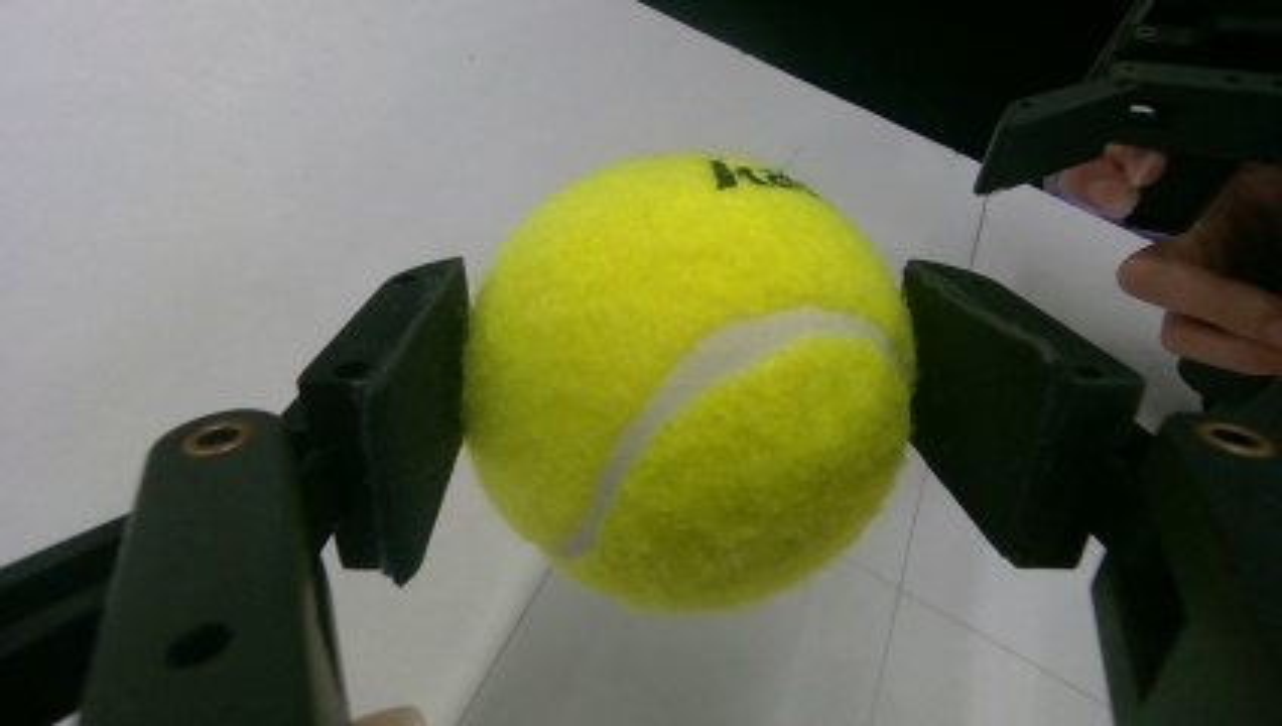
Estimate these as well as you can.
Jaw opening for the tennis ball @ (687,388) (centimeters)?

Approx. 5.4 centimeters

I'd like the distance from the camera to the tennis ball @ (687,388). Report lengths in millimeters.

Approx. 65 millimeters

